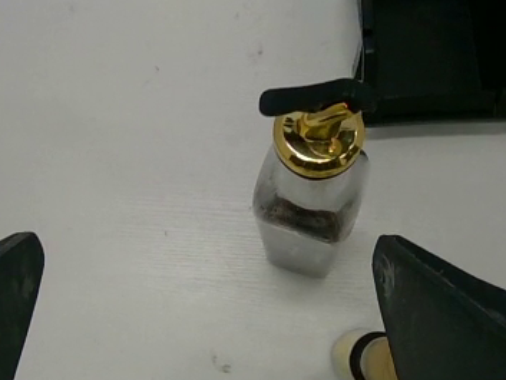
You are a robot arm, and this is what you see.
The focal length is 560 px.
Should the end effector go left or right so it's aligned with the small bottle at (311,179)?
right
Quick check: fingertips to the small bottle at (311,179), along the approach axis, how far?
~5.9 cm
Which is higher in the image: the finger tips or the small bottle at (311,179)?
the small bottle at (311,179)
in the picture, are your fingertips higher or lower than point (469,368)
higher
